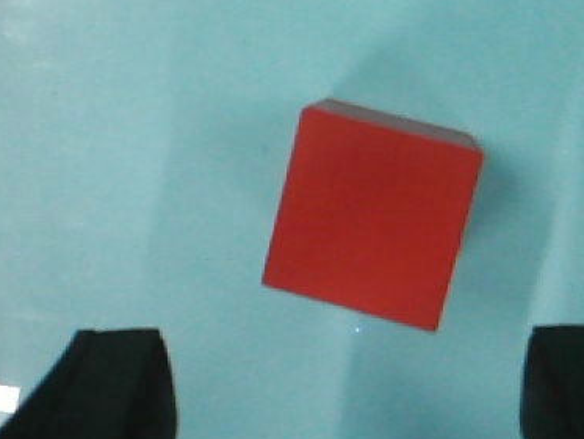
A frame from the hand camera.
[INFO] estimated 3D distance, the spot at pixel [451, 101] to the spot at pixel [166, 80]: 7.1 cm
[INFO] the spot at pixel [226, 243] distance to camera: 20.0 cm
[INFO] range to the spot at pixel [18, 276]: 21.1 cm
